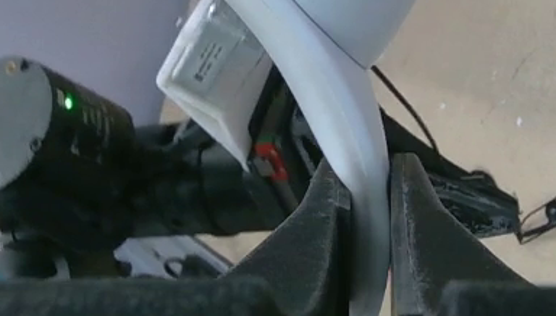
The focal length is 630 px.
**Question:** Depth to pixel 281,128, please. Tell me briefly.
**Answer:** Depth: 24.8cm.

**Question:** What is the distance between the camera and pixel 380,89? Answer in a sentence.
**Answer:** It's roughly 56.0cm from the lens.

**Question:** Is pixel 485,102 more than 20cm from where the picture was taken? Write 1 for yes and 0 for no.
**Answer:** 1

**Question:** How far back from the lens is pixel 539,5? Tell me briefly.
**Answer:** Close to 44.9cm.

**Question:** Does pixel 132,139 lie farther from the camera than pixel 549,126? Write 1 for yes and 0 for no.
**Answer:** 0

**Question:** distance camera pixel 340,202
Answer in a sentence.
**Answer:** It's 11.0cm away.

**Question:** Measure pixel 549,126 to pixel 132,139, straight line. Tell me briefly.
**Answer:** Straight line: 30.1cm.

